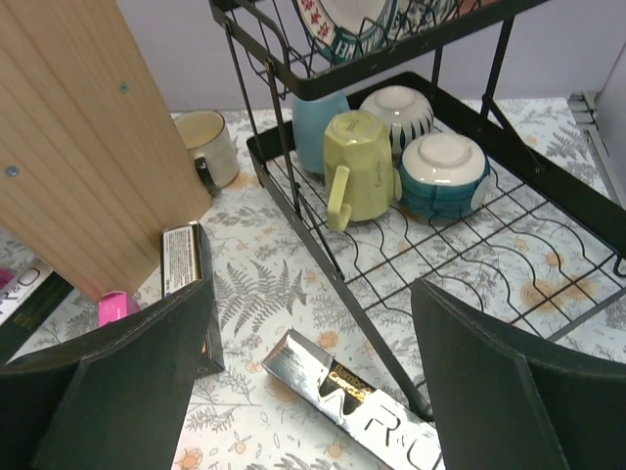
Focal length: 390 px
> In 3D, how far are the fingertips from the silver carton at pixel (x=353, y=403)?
Right now, the silver carton at pixel (x=353, y=403) is 0.222 meters from the gripper tips.
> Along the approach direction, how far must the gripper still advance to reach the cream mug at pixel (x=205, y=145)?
For the fingertips to be even with the cream mug at pixel (x=205, y=145), the arm must advance 0.334 meters.
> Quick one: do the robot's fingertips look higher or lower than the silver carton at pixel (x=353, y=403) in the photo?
The robot's fingertips are higher in the photo.
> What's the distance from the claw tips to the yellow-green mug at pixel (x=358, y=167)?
The gap from the gripper tips to the yellow-green mug at pixel (x=358, y=167) is around 0.278 meters.
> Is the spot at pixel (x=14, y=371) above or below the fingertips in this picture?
In the picture, the spot at pixel (x=14, y=371) is below the fingertips.
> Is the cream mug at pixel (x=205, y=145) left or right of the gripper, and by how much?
The arm's lateral step to align the jaws with the cream mug at pixel (x=205, y=145) is 0.141 meters left.
